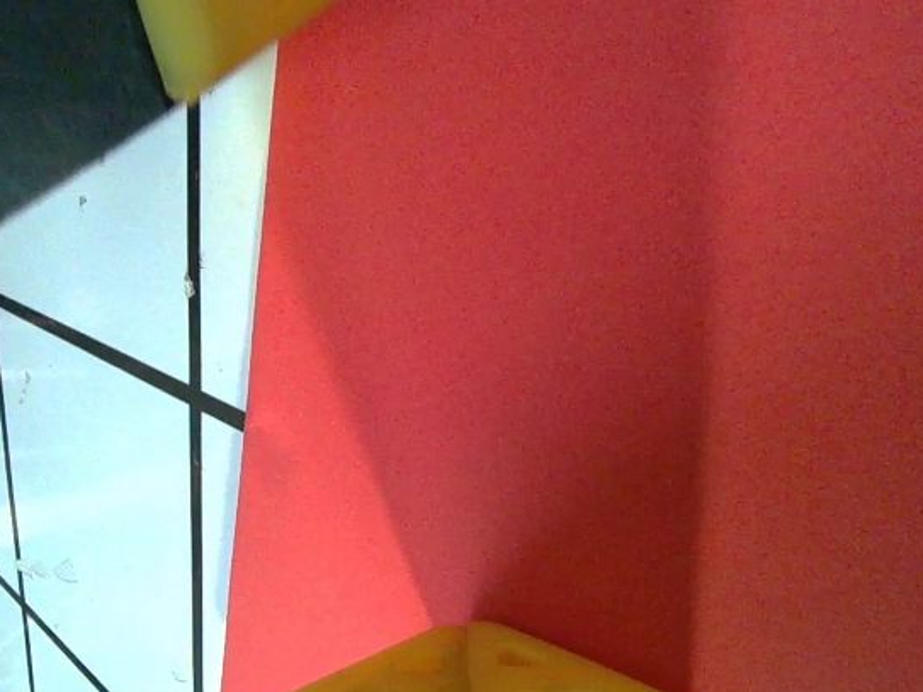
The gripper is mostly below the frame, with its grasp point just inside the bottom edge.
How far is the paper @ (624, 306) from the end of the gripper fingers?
around 2.1 in
